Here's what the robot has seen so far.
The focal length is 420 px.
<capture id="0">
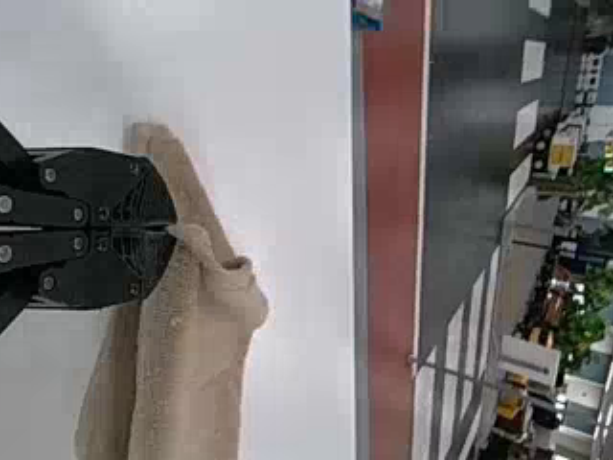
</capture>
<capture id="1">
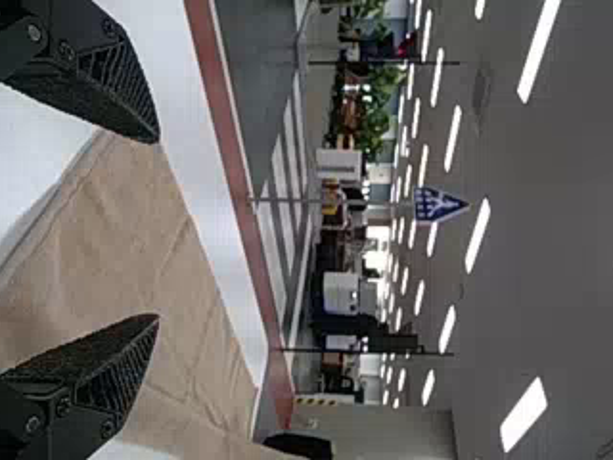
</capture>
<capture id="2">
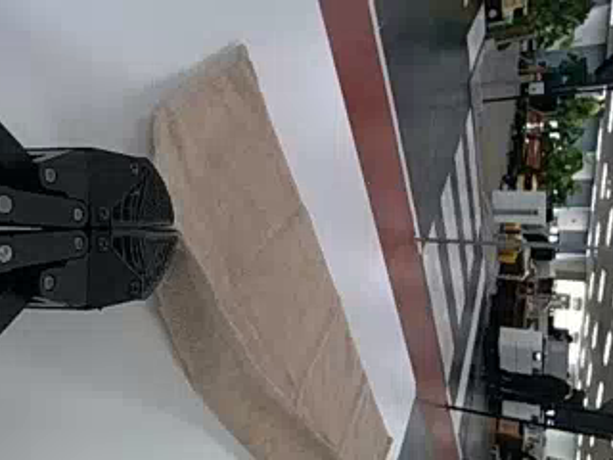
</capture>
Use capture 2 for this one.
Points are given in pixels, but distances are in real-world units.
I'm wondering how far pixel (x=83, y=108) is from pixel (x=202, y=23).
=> 0.16m
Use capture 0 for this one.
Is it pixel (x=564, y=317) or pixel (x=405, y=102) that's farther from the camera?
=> pixel (x=564, y=317)
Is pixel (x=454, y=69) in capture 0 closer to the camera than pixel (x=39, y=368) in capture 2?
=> no
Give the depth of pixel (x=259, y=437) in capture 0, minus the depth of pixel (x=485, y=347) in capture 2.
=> -8.25m
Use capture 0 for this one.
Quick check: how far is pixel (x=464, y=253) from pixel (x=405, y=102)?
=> 2.51m
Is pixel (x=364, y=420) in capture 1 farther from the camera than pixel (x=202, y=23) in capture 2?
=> yes
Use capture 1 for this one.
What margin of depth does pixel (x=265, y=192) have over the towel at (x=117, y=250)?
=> 4.31m
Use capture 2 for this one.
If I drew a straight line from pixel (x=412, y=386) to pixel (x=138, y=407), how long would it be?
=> 0.81m
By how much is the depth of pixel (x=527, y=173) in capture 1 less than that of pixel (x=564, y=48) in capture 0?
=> 5.18m
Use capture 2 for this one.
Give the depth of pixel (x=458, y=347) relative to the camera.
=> 6.14m
